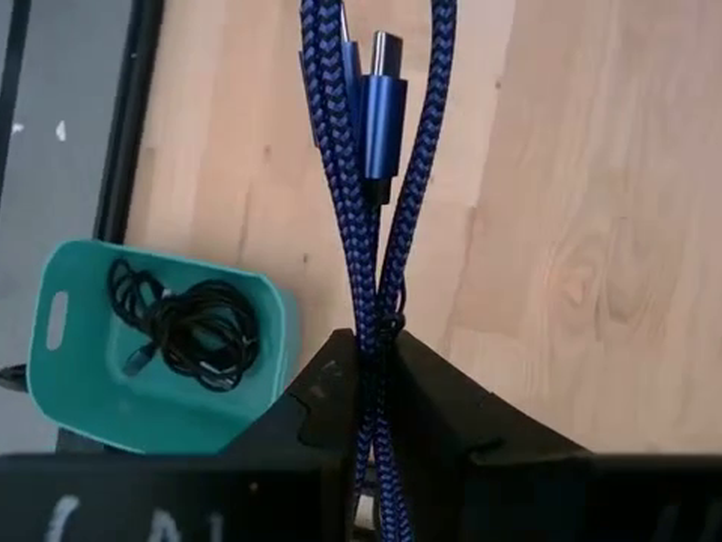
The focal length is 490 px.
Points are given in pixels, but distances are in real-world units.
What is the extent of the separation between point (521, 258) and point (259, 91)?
251 millimetres

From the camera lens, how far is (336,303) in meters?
0.39

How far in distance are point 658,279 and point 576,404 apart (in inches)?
4.03

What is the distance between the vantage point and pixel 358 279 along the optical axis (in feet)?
0.30

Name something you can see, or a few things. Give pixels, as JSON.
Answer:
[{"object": "braided blue-purple USB-C cable", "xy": [369, 167]}]

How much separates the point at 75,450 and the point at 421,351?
442 millimetres

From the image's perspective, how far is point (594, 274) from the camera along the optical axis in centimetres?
35.5

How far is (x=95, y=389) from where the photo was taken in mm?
393

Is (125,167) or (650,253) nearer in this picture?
(650,253)

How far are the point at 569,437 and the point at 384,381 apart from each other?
1.007 ft

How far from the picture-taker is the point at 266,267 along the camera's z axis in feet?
1.31

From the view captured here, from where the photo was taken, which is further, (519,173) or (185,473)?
(519,173)

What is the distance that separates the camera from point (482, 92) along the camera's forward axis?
1.229 ft

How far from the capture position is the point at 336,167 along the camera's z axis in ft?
0.29

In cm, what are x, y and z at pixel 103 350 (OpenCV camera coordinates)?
(-22.9, 7.0, 41.4)

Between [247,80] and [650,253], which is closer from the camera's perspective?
[650,253]

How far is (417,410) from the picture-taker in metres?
0.08

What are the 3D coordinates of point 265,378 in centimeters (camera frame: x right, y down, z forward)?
(-7.9, 8.8, 39.6)
